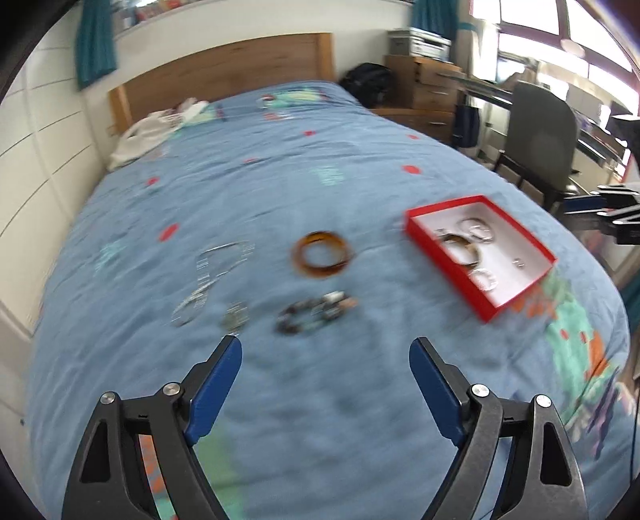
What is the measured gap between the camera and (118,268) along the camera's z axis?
35.1cm

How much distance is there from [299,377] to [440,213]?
1.128 ft

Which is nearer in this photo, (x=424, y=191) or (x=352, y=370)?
(x=352, y=370)

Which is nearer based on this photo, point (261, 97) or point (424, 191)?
point (424, 191)

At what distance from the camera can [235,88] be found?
118.9 cm

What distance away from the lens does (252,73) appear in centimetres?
115.9

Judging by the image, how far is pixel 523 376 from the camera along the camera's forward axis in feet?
0.685

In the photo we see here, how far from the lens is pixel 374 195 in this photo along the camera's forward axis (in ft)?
1.463

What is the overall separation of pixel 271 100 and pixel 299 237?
43.59 inches

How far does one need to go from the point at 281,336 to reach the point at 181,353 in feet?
0.421

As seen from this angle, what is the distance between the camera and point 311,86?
3.675 ft

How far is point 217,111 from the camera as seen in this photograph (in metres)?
1.001

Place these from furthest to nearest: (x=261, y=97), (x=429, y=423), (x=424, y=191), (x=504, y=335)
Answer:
1. (x=261, y=97)
2. (x=424, y=191)
3. (x=504, y=335)
4. (x=429, y=423)

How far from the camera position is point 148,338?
0.260m

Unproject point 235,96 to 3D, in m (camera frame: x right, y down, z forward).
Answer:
(-0.510, -0.997, 1.069)

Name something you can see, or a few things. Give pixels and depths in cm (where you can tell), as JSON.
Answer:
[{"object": "amber bangle", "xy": [321, 253]}, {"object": "red box", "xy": [447, 269], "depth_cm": 30.1}, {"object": "black bag", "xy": [368, 80], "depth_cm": 125.7}, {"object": "grey chair", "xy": [539, 132]}, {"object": "dark beaded bracelet", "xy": [316, 313]}]

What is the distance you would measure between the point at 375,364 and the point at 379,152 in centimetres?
55.8

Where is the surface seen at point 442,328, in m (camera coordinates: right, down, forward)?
(0.137, 0.065, 0.260)
